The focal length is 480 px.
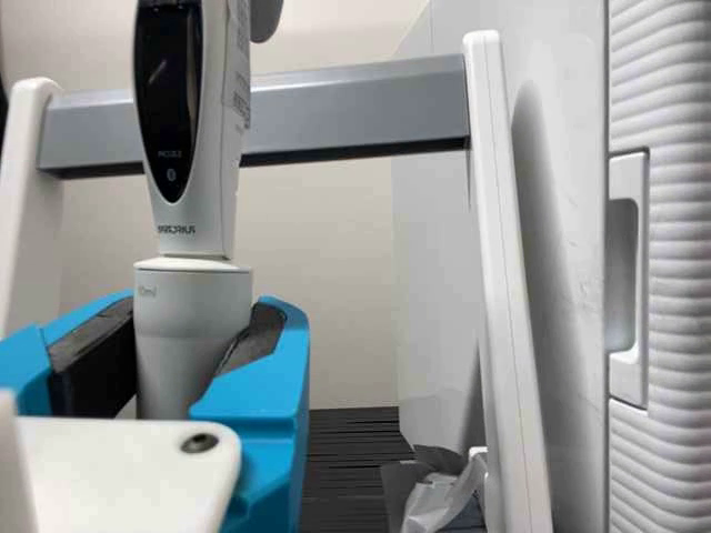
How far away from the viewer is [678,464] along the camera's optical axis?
200 mm

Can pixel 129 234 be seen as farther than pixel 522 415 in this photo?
Yes

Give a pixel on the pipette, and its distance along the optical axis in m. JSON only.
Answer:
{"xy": [190, 146], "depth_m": 0.112}

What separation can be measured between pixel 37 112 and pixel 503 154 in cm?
26.9

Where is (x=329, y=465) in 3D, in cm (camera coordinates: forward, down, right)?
(60.4, 24.7, -3.2)

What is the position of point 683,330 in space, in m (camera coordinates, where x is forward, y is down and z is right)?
(0.195, 0.025, 0.131)

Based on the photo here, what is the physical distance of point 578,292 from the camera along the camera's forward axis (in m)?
0.245

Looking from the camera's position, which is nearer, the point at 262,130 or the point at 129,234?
the point at 262,130

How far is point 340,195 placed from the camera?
37.04 inches

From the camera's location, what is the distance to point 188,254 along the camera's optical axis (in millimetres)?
116

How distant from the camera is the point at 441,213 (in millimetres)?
416

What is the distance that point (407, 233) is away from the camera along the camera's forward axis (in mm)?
529

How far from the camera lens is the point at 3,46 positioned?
1.003m

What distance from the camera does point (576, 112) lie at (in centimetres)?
23.8

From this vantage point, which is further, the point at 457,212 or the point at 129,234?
the point at 129,234

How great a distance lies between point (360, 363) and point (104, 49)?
0.808 m

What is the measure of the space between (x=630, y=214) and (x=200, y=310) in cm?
18.7

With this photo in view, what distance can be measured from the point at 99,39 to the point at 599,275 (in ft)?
3.542
